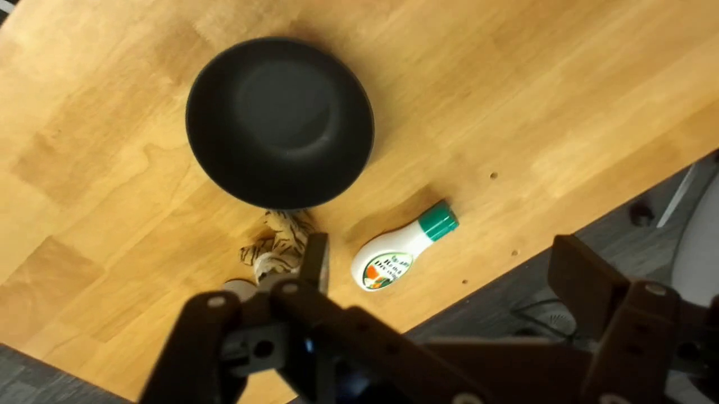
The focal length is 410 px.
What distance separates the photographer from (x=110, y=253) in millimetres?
521

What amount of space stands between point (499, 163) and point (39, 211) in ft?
1.78

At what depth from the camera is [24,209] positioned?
0.48m

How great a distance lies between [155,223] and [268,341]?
0.45 m

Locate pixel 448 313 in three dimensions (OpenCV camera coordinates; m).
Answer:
(0.366, 0.463, 1.738)

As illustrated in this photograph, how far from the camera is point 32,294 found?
54.8 cm

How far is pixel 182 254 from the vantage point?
0.53 metres

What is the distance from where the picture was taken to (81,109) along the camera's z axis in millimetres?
422

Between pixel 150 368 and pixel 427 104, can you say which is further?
pixel 150 368

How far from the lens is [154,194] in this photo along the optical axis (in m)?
0.48

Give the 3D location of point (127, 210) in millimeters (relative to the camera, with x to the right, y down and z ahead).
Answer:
(-278, 7, 489)

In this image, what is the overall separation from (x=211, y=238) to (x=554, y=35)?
451mm

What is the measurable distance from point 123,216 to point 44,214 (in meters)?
0.09

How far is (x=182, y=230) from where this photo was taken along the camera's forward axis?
1.673 ft

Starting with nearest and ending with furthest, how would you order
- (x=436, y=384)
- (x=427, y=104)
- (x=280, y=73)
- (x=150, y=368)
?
(x=436, y=384), (x=280, y=73), (x=427, y=104), (x=150, y=368)

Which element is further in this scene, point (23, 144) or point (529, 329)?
point (529, 329)

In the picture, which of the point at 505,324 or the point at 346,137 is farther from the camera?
the point at 505,324

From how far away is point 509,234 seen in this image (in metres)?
0.55

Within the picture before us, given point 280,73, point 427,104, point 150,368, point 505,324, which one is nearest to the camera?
point 280,73

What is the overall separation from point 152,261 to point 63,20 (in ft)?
0.94

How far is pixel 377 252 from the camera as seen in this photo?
19.94 inches

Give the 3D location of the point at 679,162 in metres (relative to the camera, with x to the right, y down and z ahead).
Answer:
(0.391, -0.052, 0.507)

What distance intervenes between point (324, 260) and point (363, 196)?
36.6cm
